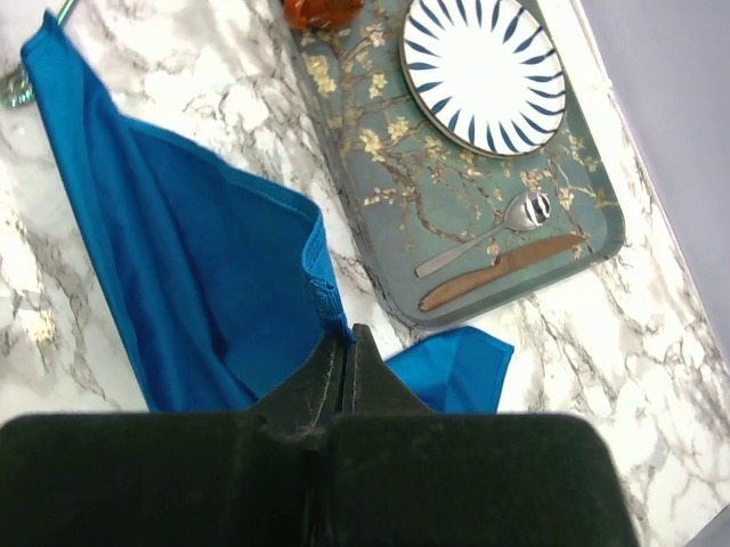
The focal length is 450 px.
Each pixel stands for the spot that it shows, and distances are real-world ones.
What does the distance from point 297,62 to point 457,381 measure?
328mm

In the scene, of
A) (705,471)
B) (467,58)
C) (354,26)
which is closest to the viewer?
(354,26)

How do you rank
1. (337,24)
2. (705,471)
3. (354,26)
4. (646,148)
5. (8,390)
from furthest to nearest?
(646,148) > (705,471) > (354,26) > (337,24) > (8,390)

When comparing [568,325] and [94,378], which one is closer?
[94,378]

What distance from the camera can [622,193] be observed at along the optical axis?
21.00 inches

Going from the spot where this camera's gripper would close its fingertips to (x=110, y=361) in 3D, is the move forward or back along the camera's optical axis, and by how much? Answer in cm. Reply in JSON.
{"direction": "forward", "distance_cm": 17.1}

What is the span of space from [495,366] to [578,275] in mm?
158

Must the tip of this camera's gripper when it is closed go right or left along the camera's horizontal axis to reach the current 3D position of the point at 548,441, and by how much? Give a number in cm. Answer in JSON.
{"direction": "right", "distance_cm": 1.9}

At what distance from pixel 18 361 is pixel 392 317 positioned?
0.919 feet

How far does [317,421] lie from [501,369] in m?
0.37

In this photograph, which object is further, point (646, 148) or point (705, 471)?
point (646, 148)

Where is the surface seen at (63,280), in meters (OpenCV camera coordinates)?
(-0.220, 0.004, 0.319)

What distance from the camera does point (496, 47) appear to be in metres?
0.48

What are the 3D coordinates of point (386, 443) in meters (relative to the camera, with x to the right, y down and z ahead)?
(0.001, 0.012, 0.032)

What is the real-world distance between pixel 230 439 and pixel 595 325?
51.8 centimetres

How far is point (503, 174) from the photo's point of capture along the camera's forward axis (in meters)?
0.47

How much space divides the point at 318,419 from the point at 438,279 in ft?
1.16

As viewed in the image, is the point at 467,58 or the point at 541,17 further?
the point at 541,17

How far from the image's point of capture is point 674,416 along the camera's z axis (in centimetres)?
49.9

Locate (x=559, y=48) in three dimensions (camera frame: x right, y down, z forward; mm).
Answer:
(234, -278, 541)

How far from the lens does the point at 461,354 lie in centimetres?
40.7

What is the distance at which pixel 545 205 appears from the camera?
1.487 feet

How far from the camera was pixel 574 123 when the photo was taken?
513 mm

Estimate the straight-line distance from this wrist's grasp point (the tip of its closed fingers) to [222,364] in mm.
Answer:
198

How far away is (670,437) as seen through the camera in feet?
1.61

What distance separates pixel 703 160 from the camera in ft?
1.68

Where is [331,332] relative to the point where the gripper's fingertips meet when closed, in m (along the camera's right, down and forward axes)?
(-0.005, -0.003, -0.016)
